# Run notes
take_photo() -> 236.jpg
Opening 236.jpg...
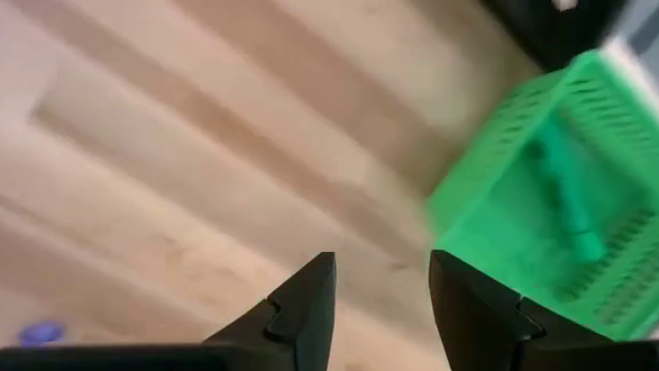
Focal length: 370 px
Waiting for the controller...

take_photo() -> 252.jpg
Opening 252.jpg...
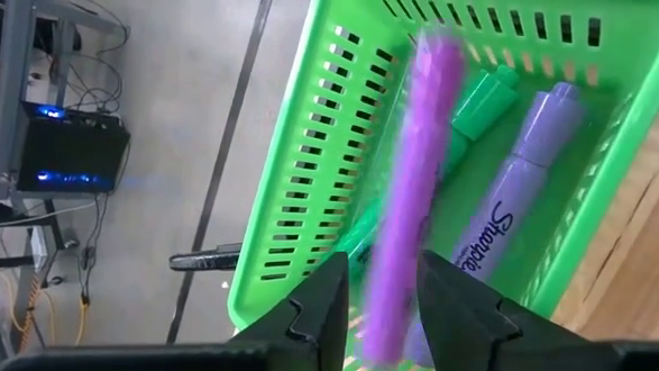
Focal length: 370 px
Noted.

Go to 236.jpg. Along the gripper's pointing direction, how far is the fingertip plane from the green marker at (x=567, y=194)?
Approximately 11.6 centimeters.

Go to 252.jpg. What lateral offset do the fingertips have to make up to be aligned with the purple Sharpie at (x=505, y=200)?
4.7 centimeters to the right.

